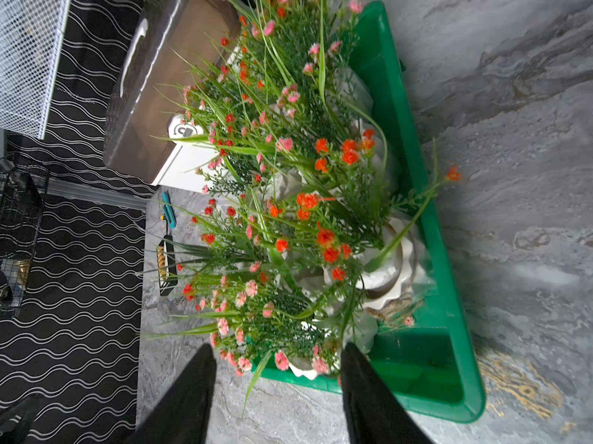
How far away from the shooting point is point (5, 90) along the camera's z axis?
1.206 feet

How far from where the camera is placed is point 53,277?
27.64 inches

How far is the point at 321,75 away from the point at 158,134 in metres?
0.334

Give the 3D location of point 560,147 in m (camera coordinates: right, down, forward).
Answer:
(0.209, -0.055, 0.213)

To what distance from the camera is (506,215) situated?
0.227m

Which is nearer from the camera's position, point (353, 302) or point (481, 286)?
point (353, 302)

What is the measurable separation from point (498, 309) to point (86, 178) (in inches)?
42.13

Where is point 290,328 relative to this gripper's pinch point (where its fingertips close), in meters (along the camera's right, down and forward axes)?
(0.001, 0.024, 0.089)

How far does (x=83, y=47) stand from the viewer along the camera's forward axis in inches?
18.36

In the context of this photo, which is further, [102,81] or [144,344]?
[144,344]

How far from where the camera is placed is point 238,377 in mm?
417

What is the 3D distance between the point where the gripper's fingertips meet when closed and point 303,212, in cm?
8.9

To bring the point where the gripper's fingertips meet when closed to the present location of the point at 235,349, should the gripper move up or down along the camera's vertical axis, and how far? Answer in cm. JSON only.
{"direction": "down", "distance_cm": 4.6}

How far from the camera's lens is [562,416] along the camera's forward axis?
0.632ft

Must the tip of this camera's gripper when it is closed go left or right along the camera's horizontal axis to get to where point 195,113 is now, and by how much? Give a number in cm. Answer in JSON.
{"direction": "left", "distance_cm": 13.4}

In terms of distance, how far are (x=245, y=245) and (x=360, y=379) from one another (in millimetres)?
164

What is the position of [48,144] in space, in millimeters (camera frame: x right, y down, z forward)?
(-695, -202, 645)

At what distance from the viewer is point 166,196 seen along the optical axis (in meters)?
0.756

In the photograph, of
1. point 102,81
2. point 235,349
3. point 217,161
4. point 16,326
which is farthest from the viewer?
point 16,326

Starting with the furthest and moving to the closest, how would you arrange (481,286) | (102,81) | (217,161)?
(102,81) > (217,161) > (481,286)

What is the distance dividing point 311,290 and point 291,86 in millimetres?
160

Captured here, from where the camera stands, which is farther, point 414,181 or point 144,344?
point 144,344

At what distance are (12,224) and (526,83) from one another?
110.7cm

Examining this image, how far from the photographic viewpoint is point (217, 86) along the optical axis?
321 millimetres

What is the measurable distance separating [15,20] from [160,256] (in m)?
0.509

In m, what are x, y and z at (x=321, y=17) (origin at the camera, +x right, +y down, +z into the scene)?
(0.019, -0.148, 0.191)

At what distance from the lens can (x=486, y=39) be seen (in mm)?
257
